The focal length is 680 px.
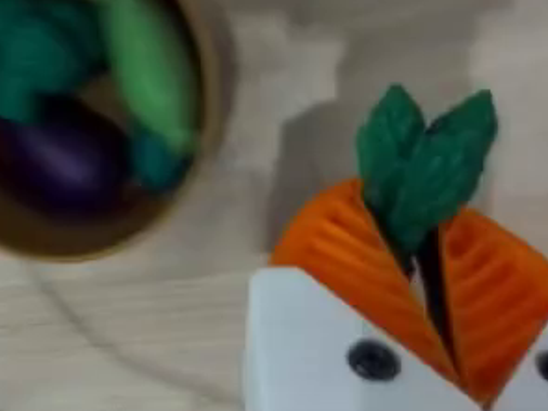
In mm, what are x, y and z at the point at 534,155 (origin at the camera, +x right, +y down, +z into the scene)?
(133, -26, 360)

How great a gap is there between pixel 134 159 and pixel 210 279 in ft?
0.262

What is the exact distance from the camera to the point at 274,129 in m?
0.362

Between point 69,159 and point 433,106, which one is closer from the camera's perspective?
point 69,159

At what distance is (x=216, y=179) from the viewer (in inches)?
14.39

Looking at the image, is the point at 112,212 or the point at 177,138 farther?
the point at 112,212

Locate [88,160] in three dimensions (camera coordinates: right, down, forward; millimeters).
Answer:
(-94, -22, 335)

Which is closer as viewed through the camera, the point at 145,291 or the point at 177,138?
the point at 177,138

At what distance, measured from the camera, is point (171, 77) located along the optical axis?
0.975 feet

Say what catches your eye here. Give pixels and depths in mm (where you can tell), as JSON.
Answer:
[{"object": "vegetable", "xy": [426, 172]}, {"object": "bucket", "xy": [49, 75], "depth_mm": 292}]

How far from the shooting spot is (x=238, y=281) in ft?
1.214

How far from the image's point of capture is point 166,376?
376mm

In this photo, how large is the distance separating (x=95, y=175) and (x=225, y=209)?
7.3 centimetres

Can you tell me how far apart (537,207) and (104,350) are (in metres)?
0.246

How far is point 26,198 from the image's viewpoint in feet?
1.094

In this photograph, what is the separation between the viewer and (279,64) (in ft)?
1.176

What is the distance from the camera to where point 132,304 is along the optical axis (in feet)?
1.226

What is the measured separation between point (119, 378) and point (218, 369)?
0.057 metres
